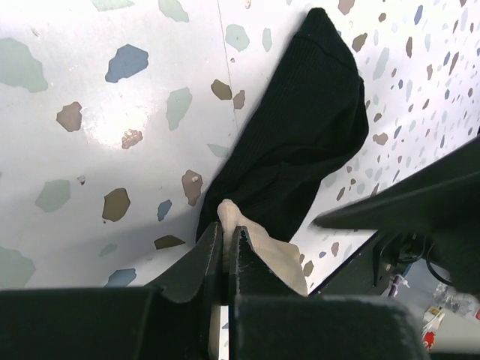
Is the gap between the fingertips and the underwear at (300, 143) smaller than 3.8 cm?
No.
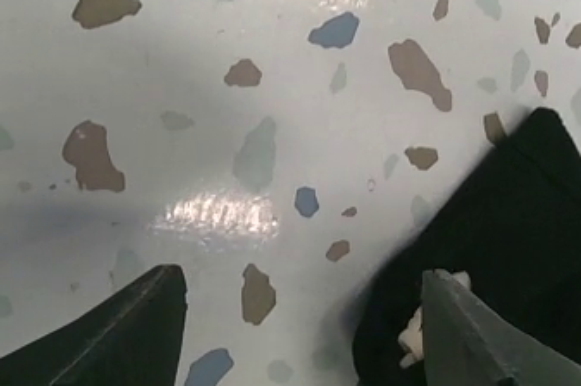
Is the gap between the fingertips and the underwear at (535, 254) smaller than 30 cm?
Yes.
